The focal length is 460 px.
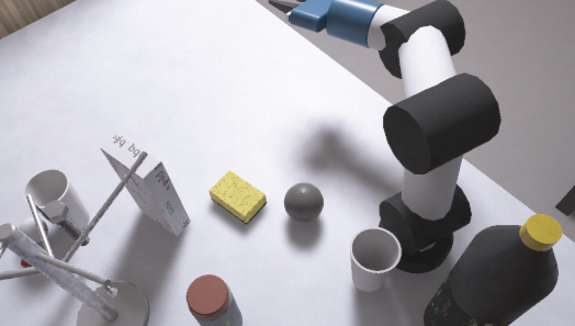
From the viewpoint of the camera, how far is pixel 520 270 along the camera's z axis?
0.45 metres

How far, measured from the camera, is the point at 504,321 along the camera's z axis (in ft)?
1.70

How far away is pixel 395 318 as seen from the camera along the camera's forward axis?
690 millimetres

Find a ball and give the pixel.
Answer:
(303, 202)

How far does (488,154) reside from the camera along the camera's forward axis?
1.88 metres

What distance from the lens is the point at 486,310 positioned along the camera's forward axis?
0.51 m

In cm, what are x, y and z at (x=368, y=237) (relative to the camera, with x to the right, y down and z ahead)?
(11.7, 11.0, 67.6)

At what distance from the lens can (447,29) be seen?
689 mm

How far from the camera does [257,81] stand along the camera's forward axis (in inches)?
38.71

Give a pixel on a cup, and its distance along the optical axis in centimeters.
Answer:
[373, 256], 71.6 centimeters

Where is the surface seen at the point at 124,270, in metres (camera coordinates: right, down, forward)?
(-0.274, 0.181, 0.752)

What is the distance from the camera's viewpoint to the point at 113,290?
465mm
